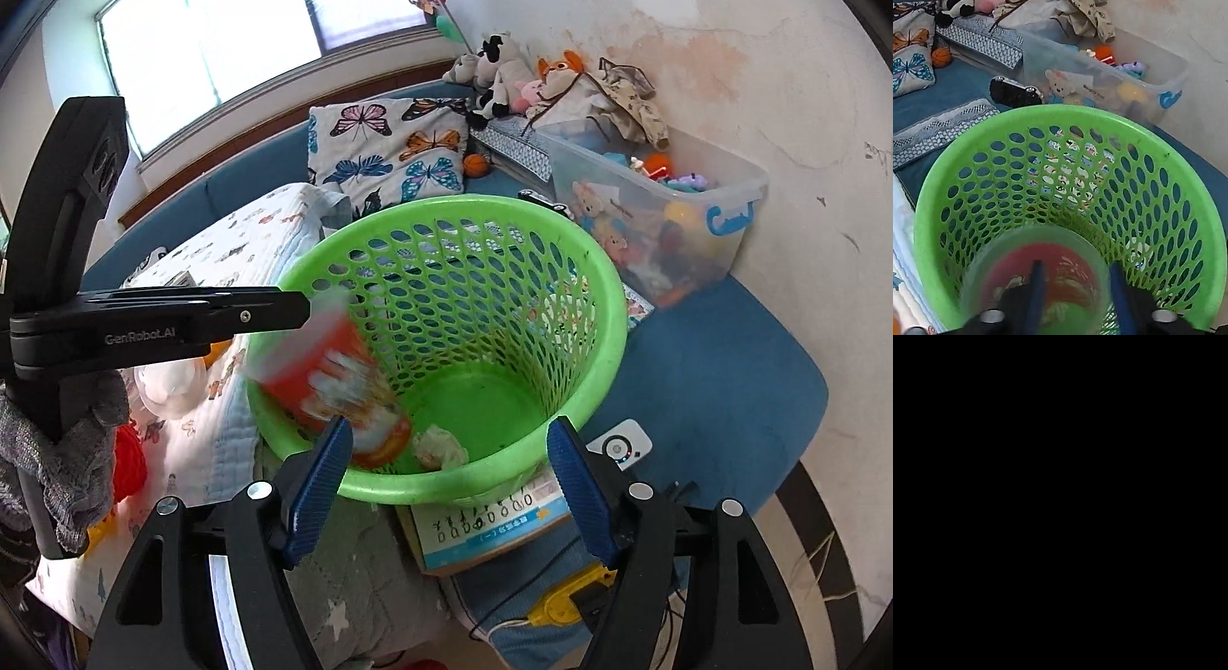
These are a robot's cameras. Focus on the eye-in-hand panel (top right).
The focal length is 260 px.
<question>Depth estimate for the green basket at (1182,186), please. In inches, please. Just the number.</question>
<answer>10.2</answer>
<question>I want to know how far the spot at (1158,228) is from the camera. In inches, please. Just the number.</question>
<answer>11.5</answer>
<question>Camera distance of the spot at (902,328)? In inches, please. Just the number.</question>
<answer>4.8</answer>
